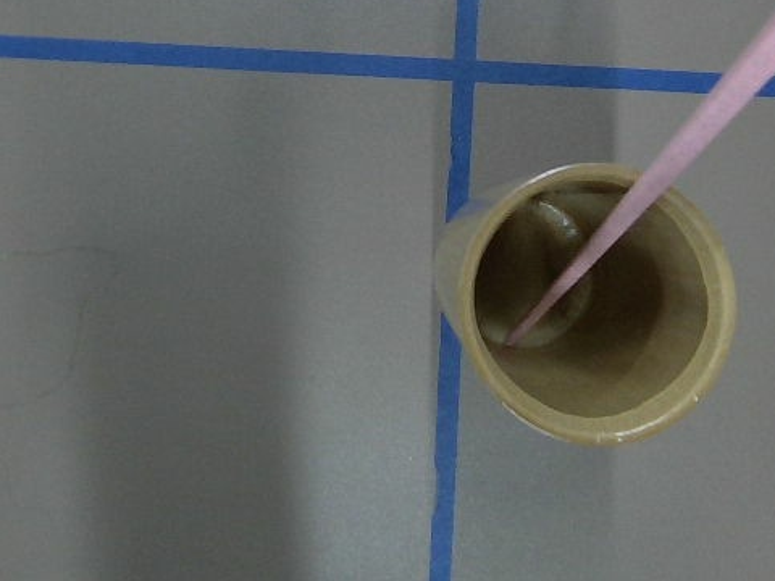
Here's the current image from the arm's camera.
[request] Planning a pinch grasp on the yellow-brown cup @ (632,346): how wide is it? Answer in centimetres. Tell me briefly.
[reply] Roughly 8.1 cm.
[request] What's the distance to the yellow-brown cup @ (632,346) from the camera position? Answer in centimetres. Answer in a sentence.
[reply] The yellow-brown cup @ (632,346) sits about 27.0 cm away.
